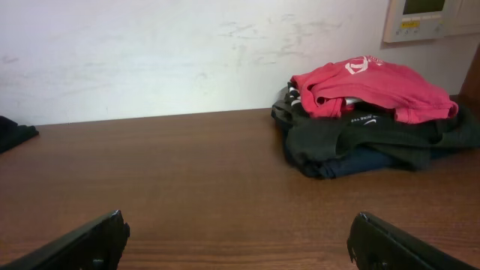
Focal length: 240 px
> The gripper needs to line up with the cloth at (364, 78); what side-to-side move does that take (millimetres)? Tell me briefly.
Something like 201 mm right.
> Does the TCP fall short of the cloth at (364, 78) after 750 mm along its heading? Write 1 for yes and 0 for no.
0
